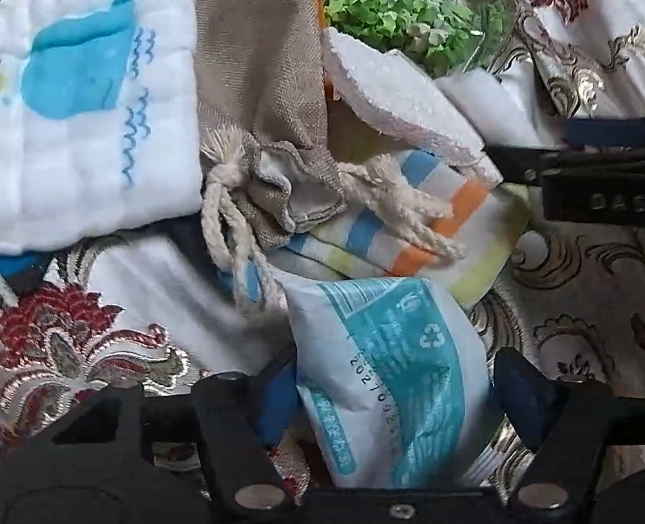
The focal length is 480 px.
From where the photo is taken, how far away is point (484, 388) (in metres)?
0.13

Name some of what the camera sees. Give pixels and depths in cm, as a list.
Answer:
- styrofoam slab [397, 101]: 18.0 cm
- whale-print cloth [43, 107]: 13.8 cm
- beige drawstring pouch [262, 75]: 17.4 cm
- striped cloth [374, 236]: 18.0 cm

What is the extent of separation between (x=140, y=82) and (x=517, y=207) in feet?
0.56

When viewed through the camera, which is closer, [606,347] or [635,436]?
[635,436]

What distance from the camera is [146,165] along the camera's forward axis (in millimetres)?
149

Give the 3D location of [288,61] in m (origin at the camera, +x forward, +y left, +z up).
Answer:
(0.173, 0.015, 0.076)

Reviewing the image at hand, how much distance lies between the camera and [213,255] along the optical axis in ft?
0.50

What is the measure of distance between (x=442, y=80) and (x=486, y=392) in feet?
0.52

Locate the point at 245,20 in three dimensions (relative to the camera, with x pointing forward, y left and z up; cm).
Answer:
(17.9, 3.5, 9.7)

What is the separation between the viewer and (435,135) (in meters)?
0.19

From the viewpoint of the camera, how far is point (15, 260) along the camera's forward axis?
5.62 inches

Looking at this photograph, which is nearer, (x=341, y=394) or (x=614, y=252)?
(x=341, y=394)

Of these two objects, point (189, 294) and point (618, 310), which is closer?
point (189, 294)

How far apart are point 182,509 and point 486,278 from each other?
0.524 feet

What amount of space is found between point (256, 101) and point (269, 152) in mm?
26

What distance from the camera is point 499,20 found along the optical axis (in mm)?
289

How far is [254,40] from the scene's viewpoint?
177 millimetres

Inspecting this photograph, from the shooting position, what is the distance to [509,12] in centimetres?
28.9
